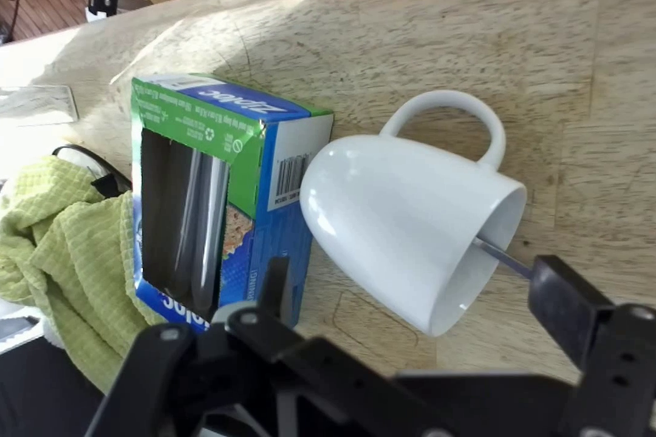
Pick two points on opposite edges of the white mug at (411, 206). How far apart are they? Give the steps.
Physical size ≈ 12.5 cm
Edge pixels: (353, 279), (490, 108)
Size in the image = √((490 − 353)² + (279 − 108)²) = 219 px
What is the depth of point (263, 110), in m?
0.279
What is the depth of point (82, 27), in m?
0.464
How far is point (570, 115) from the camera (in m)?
0.242
